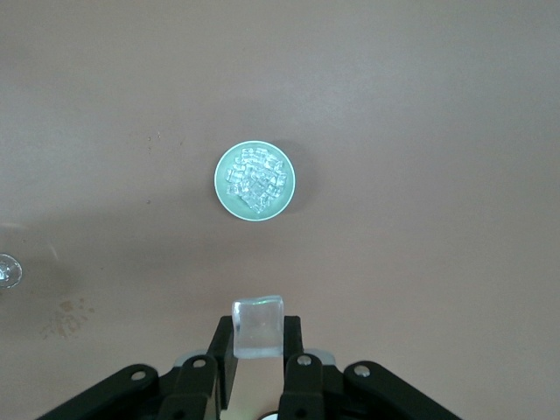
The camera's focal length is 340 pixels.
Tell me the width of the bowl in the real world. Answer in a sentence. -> The estimated width of the bowl is 133 mm.
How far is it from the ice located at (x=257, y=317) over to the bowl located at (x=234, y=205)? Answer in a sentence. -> The bowl located at (x=234, y=205) lies at a distance from the ice located at (x=257, y=317) of about 432 mm.
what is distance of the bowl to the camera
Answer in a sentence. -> The picture puts the bowl at a depth of 583 mm.
